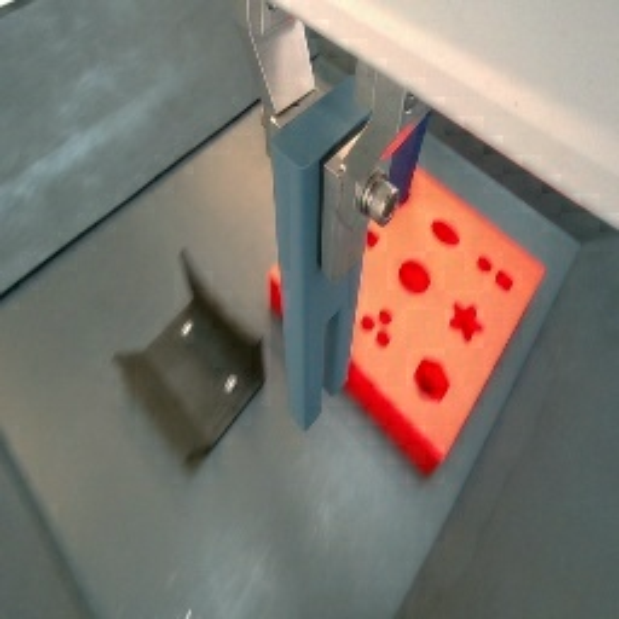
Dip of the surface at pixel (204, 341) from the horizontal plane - 3°
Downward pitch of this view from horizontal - 58°
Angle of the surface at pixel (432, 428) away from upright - 90°
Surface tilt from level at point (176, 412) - 51°
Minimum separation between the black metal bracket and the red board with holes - 0.091 metres
